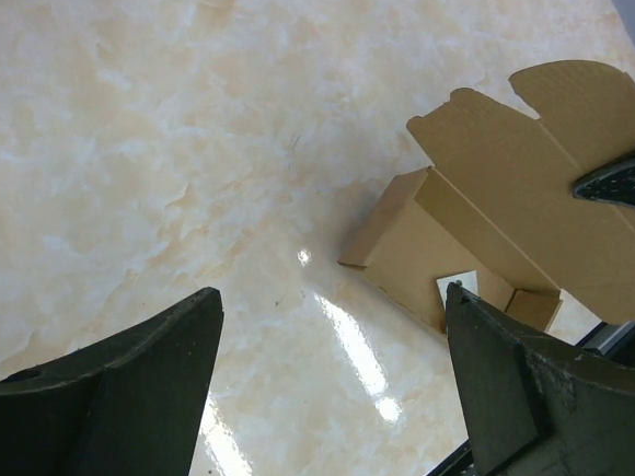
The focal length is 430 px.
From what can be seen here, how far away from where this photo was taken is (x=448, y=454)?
0.379 metres

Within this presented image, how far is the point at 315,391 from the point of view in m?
0.350

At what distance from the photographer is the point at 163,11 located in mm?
361

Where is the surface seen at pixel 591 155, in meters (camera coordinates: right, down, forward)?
(0.163, -0.049, 0.249)

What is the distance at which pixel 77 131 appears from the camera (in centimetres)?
32.2

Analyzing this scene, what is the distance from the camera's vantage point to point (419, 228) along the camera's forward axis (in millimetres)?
385

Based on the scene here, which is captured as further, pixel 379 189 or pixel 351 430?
pixel 379 189

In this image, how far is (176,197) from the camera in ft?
1.111

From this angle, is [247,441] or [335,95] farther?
[335,95]

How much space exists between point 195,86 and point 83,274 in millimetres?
173

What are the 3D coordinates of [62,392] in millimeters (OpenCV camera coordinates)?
(-38, 23, 64)

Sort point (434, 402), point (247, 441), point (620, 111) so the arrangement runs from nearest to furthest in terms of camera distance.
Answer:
point (620, 111) → point (247, 441) → point (434, 402)

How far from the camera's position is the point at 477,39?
0.479 meters

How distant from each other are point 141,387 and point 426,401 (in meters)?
0.343

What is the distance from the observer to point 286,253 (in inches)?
14.21

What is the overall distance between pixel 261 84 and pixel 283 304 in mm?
193

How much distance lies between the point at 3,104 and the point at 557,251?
1.402 feet

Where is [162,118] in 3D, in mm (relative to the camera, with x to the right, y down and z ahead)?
(-124, -96, 345)

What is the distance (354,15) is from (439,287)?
0.919 feet

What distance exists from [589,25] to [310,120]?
1.438 feet

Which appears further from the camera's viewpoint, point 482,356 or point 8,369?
point 8,369

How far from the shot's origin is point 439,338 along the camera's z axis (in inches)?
15.60

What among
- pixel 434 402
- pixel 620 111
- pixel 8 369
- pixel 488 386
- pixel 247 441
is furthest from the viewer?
pixel 434 402
